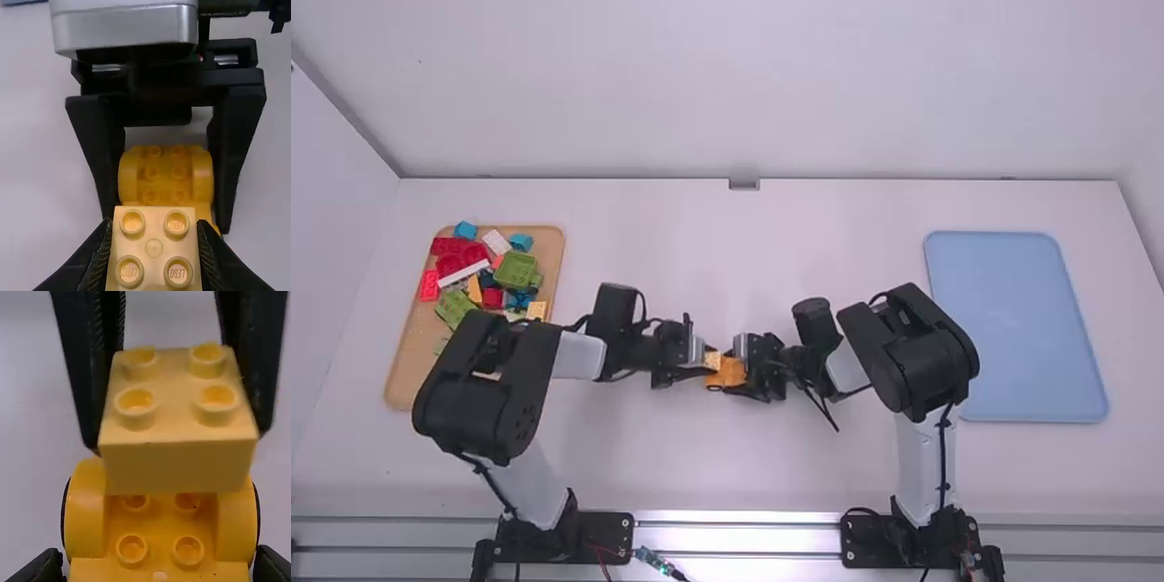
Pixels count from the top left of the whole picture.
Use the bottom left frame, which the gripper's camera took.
how much to nudge the hand left or right for the pale brick at pixel 174,464
Answer: right by 0.3 centimetres
Figure out if the end effector must move up or down in its own image frame to point at the pale brick at pixel 174,464.
[1] down [2] up
Answer: 2
So how far away from us is the pale brick at pixel 174,464 in this picture?
[1] 13.2 centimetres [2] 51.3 centimetres [3] 6.7 centimetres [4] 26.0 centimetres
Answer: 3
